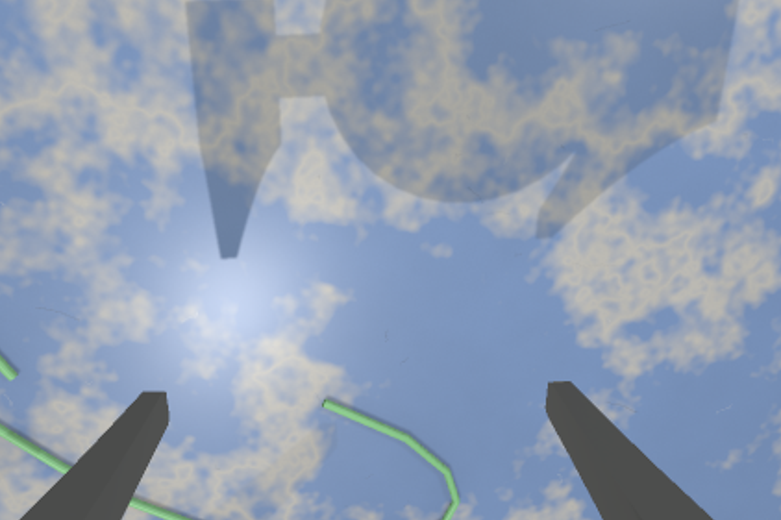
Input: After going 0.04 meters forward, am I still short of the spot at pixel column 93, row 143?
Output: yes
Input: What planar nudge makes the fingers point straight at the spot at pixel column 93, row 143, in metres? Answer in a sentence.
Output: Lining up the fingers on the spot at pixel column 93, row 143 means moving them 0.084 meters to the left and 0.059 meters up.
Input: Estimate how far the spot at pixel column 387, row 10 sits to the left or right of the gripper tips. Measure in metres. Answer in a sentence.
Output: The lateral offset of the spot at pixel column 387, row 10 from the gripper fingertips is 0.010 meters to the right.
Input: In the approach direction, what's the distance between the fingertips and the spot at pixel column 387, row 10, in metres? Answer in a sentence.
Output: Ignoring sideways offset, the spot at pixel column 387, row 10 is ahead of the fingertips along the gripper's pointing direction by 0.061 meters.
